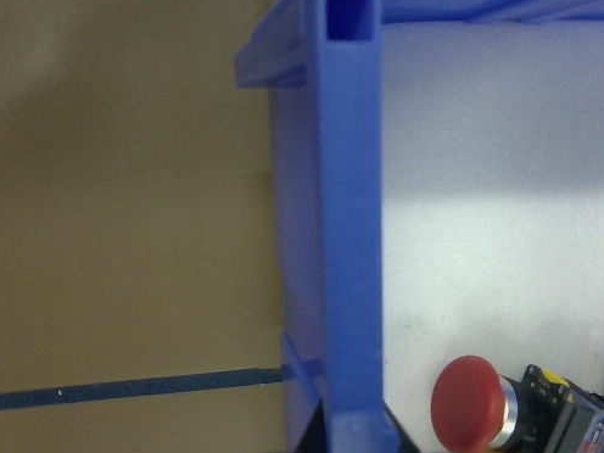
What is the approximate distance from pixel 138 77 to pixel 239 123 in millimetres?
60

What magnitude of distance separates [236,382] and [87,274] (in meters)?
0.106

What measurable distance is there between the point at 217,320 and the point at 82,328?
7.7 cm

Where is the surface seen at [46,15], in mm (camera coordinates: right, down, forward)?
(-138, -114, 306)

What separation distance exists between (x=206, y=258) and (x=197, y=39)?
12.2 centimetres

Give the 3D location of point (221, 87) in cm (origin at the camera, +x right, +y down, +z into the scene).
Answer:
(-4.5, -7.7, 31.3)

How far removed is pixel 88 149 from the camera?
1.029 feet

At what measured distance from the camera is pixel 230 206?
32.2 centimetres

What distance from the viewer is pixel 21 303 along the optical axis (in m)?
0.321

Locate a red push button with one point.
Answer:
[473,403]

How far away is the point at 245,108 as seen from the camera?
315 mm

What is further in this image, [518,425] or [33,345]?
[33,345]

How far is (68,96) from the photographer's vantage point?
1.018 ft

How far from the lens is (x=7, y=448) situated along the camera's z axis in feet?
1.077

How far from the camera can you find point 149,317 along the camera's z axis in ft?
1.067

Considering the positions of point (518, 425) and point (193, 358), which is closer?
point (518, 425)

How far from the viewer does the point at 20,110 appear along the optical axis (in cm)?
31.0

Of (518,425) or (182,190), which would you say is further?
(182,190)
